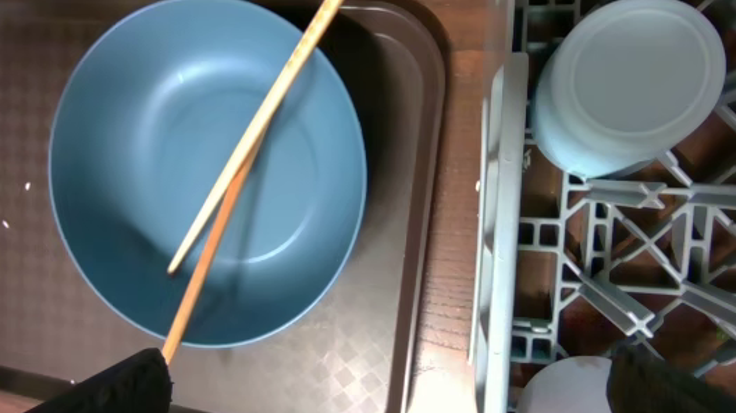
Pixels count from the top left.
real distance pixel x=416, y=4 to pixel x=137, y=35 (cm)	16.5
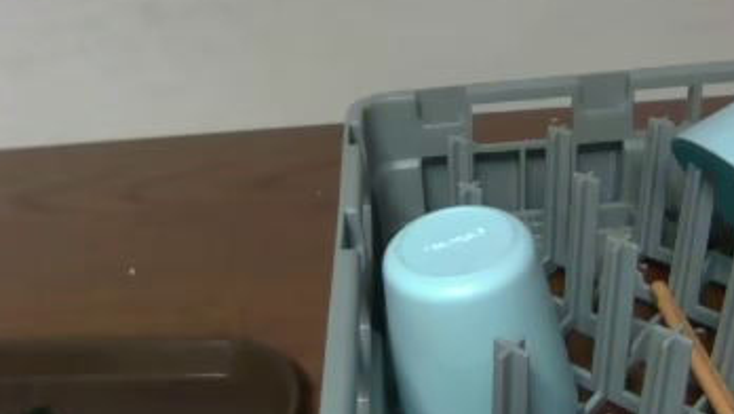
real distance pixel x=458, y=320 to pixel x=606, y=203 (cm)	22.2
